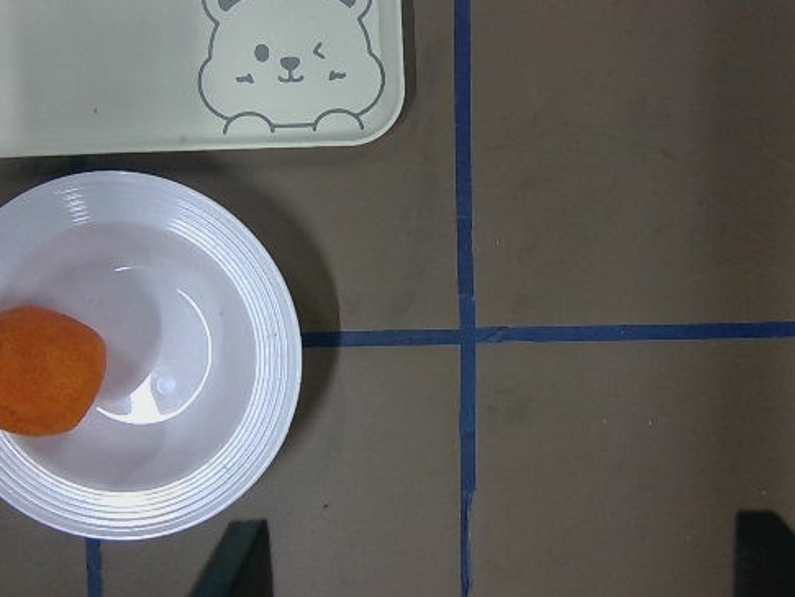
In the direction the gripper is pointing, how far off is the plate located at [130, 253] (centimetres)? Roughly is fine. About 31 centimeters along the axis.
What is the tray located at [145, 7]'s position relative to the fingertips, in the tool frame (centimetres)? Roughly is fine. Head 20 centimeters left, 18 centimeters up and 33 centimeters forward.
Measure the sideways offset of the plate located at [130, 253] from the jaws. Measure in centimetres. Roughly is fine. It comes to 21 centimeters left.
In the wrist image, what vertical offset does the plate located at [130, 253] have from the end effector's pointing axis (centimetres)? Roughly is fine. The plate located at [130, 253] is 3 centimeters up.
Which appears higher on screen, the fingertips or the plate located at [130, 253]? The plate located at [130, 253] is higher in the camera image.
